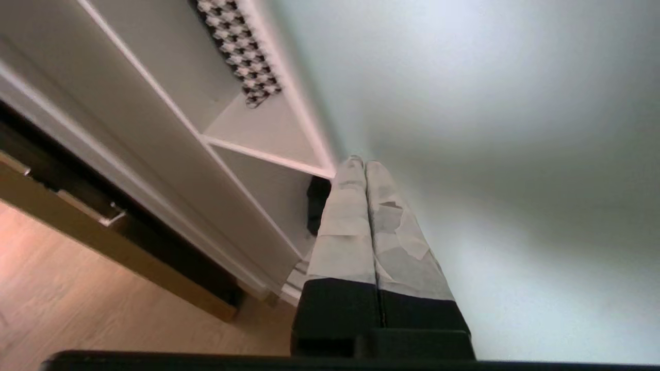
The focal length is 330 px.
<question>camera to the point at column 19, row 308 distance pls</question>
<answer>120.6 centimetres.</answer>
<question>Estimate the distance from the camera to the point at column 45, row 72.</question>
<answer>38.9 centimetres.</answer>
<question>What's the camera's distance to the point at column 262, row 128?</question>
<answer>50.2 centimetres.</answer>
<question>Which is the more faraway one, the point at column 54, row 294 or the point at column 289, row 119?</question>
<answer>The point at column 54, row 294.</answer>
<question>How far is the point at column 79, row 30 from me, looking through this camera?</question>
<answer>40.4 centimetres.</answer>
